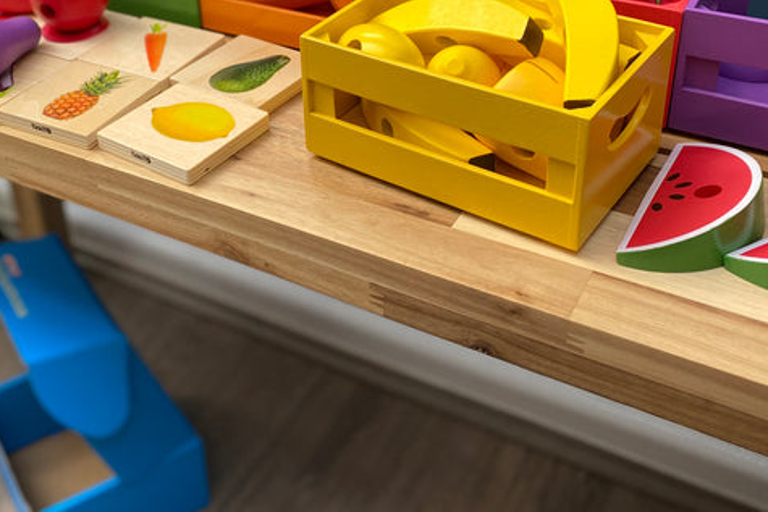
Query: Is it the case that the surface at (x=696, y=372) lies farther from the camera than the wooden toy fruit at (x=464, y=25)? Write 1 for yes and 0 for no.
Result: 0
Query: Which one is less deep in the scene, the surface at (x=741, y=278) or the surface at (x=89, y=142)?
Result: surface at (x=741, y=278)
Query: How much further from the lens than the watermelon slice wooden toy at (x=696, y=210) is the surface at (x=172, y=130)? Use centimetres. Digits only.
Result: 11.4
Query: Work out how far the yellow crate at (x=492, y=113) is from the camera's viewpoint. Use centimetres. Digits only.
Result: 67.9
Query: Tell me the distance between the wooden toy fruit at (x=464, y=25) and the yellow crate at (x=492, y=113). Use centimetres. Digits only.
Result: 6.0
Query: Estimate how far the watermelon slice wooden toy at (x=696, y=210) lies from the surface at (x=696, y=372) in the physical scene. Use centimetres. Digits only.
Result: 8.7
